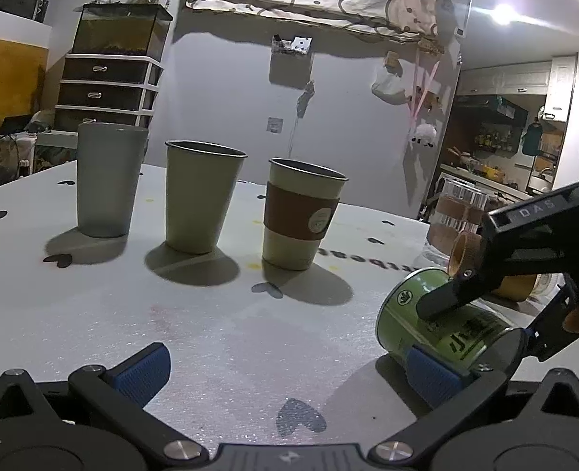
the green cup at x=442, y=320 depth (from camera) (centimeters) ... 19.5
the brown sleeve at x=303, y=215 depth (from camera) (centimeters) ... 34.0
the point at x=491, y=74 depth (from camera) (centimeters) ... 259.0
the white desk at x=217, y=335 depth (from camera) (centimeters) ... 23.2
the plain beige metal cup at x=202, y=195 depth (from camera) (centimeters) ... 32.7
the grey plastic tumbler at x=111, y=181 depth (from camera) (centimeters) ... 31.8
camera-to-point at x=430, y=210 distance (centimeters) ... 142.1
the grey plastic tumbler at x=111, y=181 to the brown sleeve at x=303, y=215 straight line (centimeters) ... 19.1
